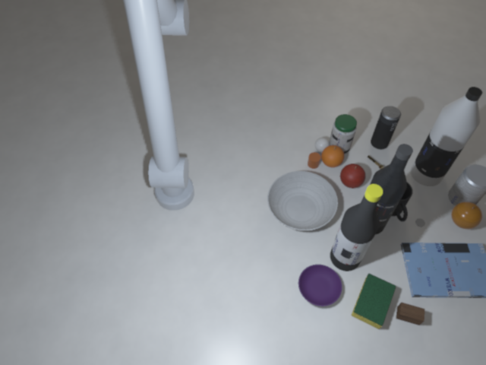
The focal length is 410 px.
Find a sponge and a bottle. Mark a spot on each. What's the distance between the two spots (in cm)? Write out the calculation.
Sponge: at (373, 301), depth ≈ 93.6 cm
Bottle: at (356, 231), depth ≈ 85.7 cm
Gap in the image plane ≈ 17.8 cm
Depth gap = 93.6 - 85.7 = 7.9 cm
Straight-line distance = sqrt(gap in the image plane^2 + depth gap^2) = sqrt(17.8^2 + 7.9^2) = 19.5 cm
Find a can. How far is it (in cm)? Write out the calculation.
Pixel: (469, 185)
Edges: (467, 166), (467, 201)
Apparent size = 201 - 166 = 35 px
Physical size ≈ 8.9 cm
Depth = focal length * physical size / apparent size = 410 * 8.9 / 35 = 104.3 cm
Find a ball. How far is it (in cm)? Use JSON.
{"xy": [321, 144], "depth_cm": 118.9}
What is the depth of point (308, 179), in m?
1.127
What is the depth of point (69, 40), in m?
1.541
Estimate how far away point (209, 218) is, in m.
1.102
